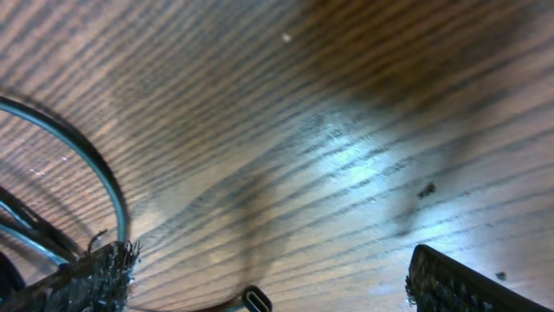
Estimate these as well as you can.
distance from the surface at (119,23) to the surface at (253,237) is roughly 3.5 inches
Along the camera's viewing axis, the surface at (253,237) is 4.7 inches out.
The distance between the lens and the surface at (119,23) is 2.8 inches.
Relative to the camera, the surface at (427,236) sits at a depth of 4.0 inches.
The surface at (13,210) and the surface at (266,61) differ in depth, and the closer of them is the surface at (266,61).
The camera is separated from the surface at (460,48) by 2.4 inches.
